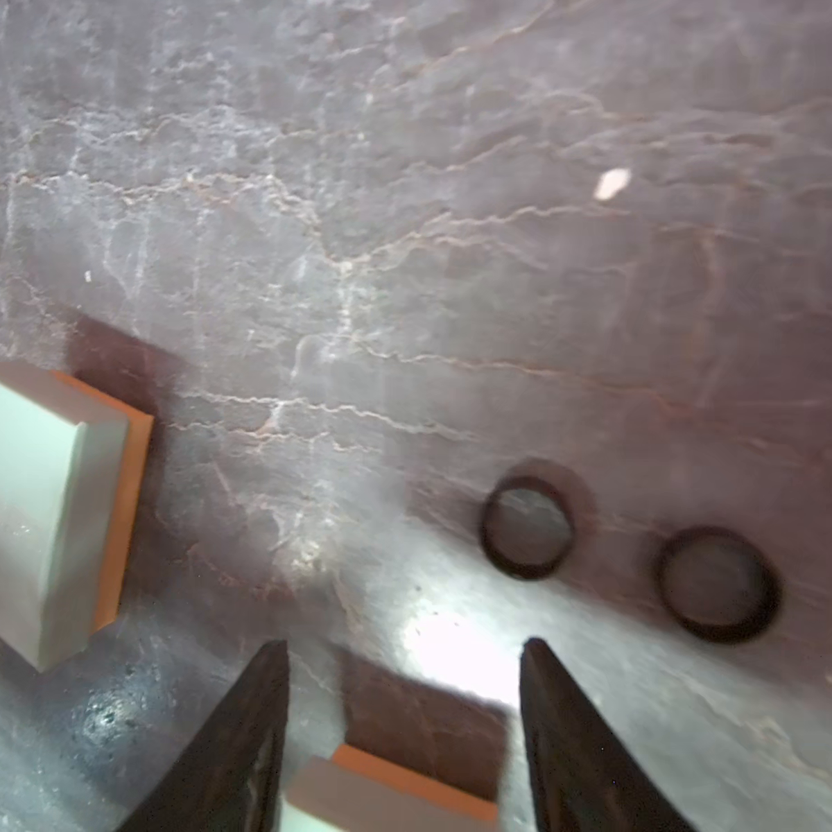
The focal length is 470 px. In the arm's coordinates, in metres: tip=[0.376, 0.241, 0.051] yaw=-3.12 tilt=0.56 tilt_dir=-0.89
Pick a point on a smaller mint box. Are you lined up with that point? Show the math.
Smaller mint box: at (41, 503)
Spot straight below the gripper: (445, 599)
Offset right in the picture ~ -0.116 m
Offset up in the picture ~ 0.022 m
Picture right, in the arm's axes = (cos(yaw), sin(yaw)) = (cos(-3.12), sin(-3.12)) = (-1.000, -0.022)
Picture up, in the arm's axes = (-sin(yaw), cos(yaw)) = (0.022, -1.000)
Move = offset right * picture right + offset up * picture up = -0.116 * (-1.000, -0.022) + 0.022 * (0.022, -1.000) = (0.116, -0.019) m
Target = tip + move = (0.376, 0.241) + (0.116, -0.019) = (0.492, 0.222) m
Length of the move = sqrt(0.116**2 + (-0.019)**2) = 0.118 m
Lined up (within 0.02 m)? 0.118 >= 0.02, so no
